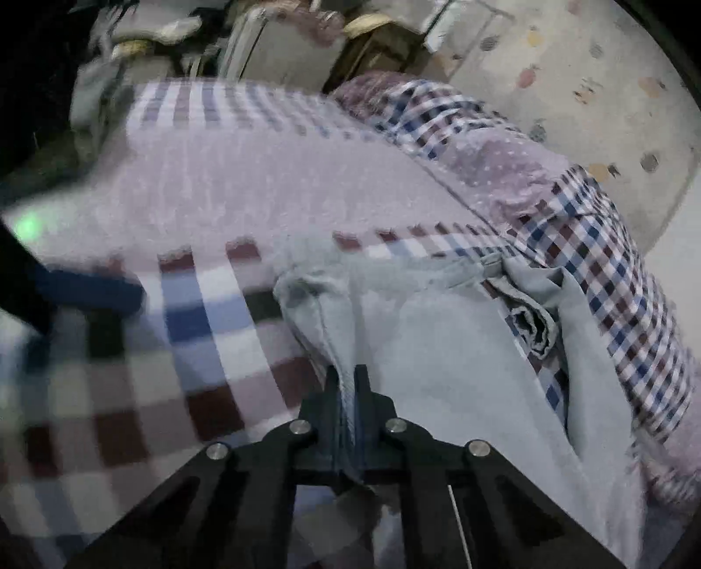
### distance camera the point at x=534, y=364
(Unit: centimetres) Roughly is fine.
about 24 centimetres

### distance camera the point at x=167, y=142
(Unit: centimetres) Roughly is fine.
about 20 centimetres

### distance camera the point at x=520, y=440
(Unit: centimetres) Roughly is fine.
about 14 centimetres

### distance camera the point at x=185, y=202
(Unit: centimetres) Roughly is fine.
about 17 centimetres

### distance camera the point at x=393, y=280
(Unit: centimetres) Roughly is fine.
about 19 centimetres

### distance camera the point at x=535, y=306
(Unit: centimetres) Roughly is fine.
about 27 centimetres

